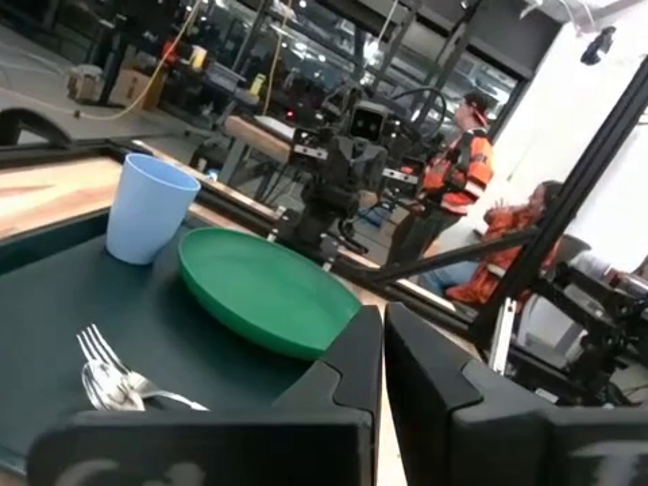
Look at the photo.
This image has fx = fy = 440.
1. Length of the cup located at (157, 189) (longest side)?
~11.3 centimeters
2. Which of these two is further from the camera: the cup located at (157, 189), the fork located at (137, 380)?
the cup
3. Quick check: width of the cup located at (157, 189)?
~6.8 centimeters
